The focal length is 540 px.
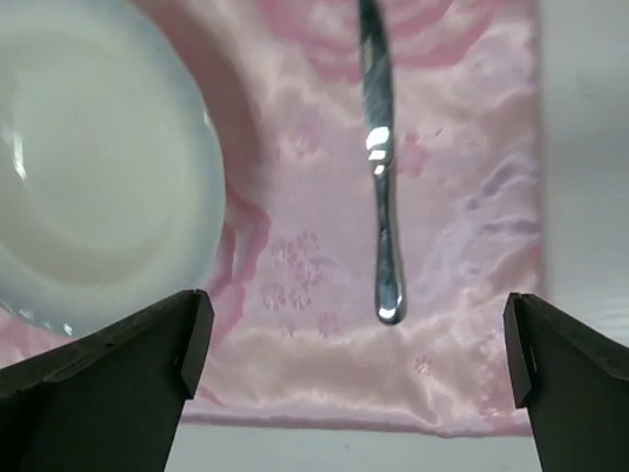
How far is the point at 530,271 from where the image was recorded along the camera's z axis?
0.27 meters

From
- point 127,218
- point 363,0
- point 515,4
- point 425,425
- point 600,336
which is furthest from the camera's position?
point 127,218

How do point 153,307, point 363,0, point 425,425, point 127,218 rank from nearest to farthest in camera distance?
point 153,307 < point 363,0 < point 425,425 < point 127,218

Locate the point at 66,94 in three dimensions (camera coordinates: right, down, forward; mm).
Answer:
(-147, -84, 339)

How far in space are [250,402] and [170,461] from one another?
0.321 ft

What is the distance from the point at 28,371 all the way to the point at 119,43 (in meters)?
0.23

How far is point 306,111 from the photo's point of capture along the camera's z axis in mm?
294

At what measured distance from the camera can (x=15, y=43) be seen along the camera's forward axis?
12.48 inches

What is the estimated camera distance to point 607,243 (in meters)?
0.27

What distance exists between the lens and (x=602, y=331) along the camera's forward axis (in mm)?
279

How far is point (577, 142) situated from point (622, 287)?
0.268 ft

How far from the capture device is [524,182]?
26.6cm

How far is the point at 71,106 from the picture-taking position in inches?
13.42

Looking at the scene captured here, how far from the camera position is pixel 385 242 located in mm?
301

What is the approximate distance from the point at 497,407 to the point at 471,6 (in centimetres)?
20.8

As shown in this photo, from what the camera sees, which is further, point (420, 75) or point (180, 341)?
point (420, 75)

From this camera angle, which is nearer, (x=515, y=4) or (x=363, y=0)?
(x=515, y=4)

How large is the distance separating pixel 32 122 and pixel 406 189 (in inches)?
9.31

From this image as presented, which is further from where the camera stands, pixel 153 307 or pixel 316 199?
pixel 316 199

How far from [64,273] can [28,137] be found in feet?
0.29

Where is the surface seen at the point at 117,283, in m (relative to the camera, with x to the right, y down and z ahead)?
(-0.116, 0.028, 0.338)

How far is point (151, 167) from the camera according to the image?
0.34m

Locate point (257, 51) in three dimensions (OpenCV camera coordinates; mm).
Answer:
(-30, -98, 294)
